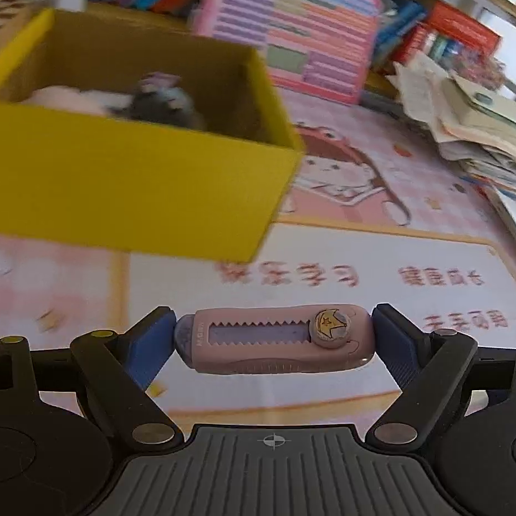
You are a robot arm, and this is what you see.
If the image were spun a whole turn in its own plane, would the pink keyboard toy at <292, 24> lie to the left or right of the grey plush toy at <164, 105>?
Right
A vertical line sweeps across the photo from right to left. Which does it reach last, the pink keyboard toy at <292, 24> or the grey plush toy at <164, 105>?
The grey plush toy
